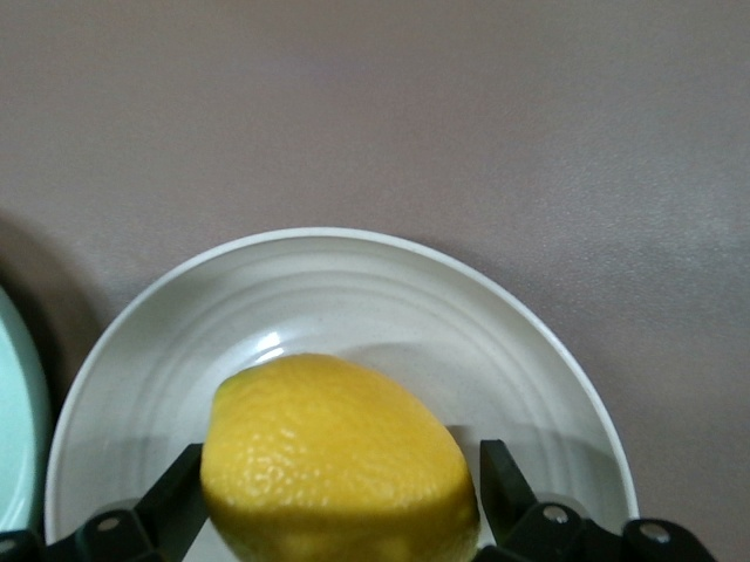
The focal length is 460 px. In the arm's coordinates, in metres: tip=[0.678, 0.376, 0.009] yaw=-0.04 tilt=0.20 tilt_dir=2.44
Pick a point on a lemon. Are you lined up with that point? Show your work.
Lemon: pixel (340, 463)
Where the gripper would land: (348, 447)
Error right in the image ≈ 0.009 m
Error up in the image ≈ 0.014 m, after correcting for the viewing angle (in raw pixels, the point is below the landing spot)
Image right, in the arm's axes = (cos(yaw), sin(yaw)) = (cos(-0.04), sin(-0.04)) = (0.999, -0.040)
Image up, in the arm's axes = (-sin(yaw), cos(yaw)) = (0.040, 0.999)
Move = error right * image right + error up * image up = 0.009 * (0.999, -0.040) + 0.014 * (0.040, 0.999) = (0.010, 0.014) m
Target = tip + move = (0.678, 0.376) + (0.010, 0.014) = (0.688, 0.390) m
Distance to move = sqrt(0.010^2 + 0.014^2) = 0.017 m
Lined up (within 0.02 m)? 0.017 < 0.02, so yes
